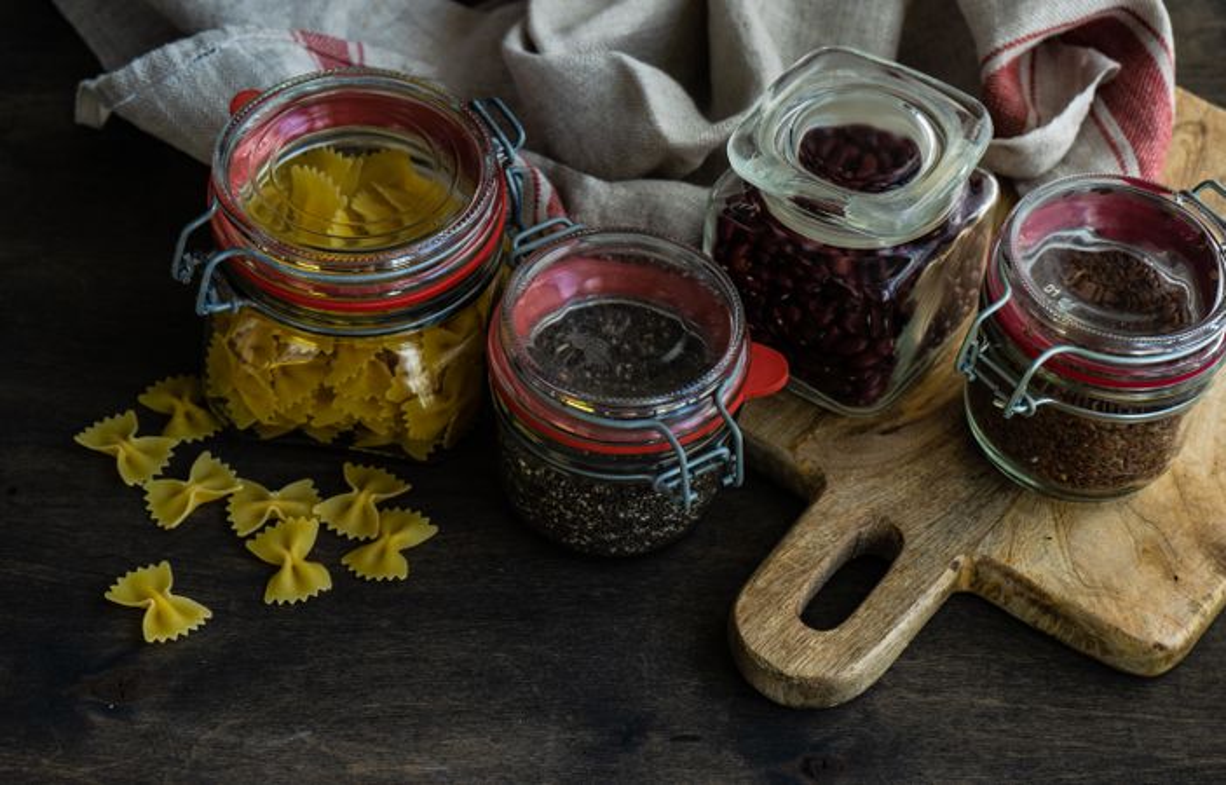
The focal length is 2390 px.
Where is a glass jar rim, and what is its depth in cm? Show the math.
Location: (381, 262)
Opposite edges: (213, 171), (503, 224)
Span in pixels = √((503 - 213)² + (224 - 171)²) = 295 px
True span ≈ 10.4 cm
Depth = focal length × true span / span in pixels = 2390 × 10.4 / 295 = 84.3 cm
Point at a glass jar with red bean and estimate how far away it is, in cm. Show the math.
Location: (857, 224)
Opposite edges: (850, 412), (860, 53)
Span in pixels = √((860 - 850)² + (412 - 53)²) = 359 px
True span ≈ 13.0 cm
Depth = focal length × true span / span in pixels = 2390 × 13.0 / 359 = 86.5 cm
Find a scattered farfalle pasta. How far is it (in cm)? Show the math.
Location: (159, 602)
Opposite edges: (121, 578), (194, 628)
Span in pixels = √((194 - 121)² + (628 - 578)²) = 88 px
True span ≈ 3.2 cm
Depth = focal length × true span / span in pixels = 2390 × 3.2 / 88 = 86.9 cm
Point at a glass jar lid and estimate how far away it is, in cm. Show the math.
Location: (621, 344)
Opposite edges: (492, 327), (785, 365)
Span in pixels = √((785 - 492)² + (365 - 327)²) = 295 px
True span ≈ 10.4 cm
Depth = focal length × true span / span in pixels = 2390 × 10.4 / 295 = 84.3 cm
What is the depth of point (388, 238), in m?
0.839
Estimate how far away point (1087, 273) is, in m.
0.862
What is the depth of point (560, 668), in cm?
84.5
